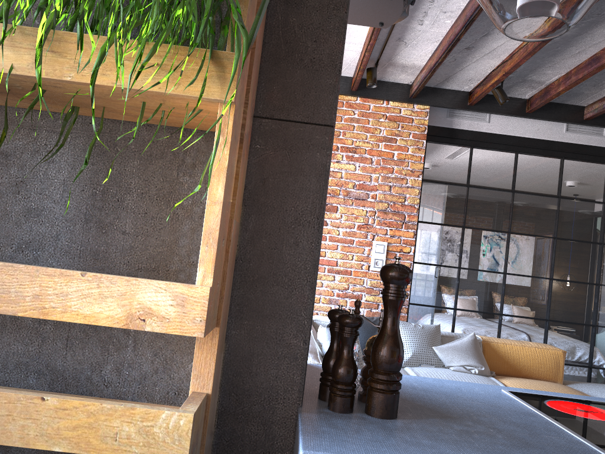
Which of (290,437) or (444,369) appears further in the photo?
(444,369)

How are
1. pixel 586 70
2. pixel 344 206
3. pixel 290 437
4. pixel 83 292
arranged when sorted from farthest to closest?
pixel 344 206
pixel 586 70
pixel 290 437
pixel 83 292

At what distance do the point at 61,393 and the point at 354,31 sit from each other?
334 cm

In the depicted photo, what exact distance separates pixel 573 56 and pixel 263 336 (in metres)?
3.65

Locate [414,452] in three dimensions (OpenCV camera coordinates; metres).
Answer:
(0.16, 0.32, 0.76)

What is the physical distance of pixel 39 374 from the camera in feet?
2.99

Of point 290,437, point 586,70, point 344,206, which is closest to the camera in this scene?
point 290,437

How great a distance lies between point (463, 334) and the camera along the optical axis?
4.31 m

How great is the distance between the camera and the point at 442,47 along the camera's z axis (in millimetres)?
3606

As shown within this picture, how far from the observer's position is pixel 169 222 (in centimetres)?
93

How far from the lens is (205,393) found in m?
0.81

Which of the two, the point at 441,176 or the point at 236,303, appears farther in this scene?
the point at 441,176

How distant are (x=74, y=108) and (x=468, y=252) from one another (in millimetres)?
4354

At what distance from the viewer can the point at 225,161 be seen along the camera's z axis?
740 millimetres

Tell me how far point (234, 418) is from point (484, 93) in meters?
3.96

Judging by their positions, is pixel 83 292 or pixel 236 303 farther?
pixel 236 303

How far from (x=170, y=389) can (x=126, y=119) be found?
479 millimetres

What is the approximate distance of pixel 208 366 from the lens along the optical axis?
2.68 ft

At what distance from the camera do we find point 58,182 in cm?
93

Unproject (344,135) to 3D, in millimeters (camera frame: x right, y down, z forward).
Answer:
(366, -831, 4599)

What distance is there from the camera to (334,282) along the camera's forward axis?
4.53m

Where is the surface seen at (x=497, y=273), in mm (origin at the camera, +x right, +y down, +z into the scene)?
(1776, 396, 4766)

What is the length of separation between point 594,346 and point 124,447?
501 centimetres
